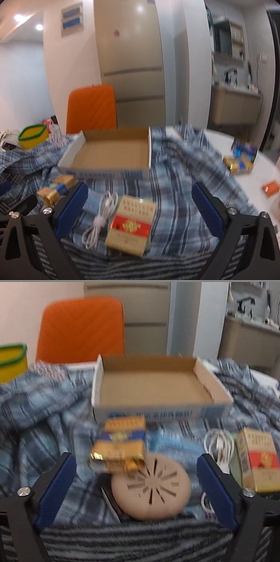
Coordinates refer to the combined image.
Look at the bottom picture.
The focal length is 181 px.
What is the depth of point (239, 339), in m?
1.235
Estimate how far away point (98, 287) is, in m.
0.843
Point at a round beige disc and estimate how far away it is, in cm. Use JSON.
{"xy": [152, 489], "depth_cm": 16.3}
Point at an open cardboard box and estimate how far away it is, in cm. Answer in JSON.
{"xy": [153, 386], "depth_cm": 37.9}
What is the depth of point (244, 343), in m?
1.272
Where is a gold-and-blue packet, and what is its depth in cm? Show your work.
Pixel: (121, 445)
Edge pixels: (93, 444), (145, 444)
Span in pixels = 145 - 93 = 52 px
True span ≈ 5.6 cm
Depth = focal length * true span / span in pixels = 181 * 5.6 / 52 = 19.5 cm
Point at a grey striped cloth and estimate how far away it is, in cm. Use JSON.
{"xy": [136, 548], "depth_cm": 11.2}
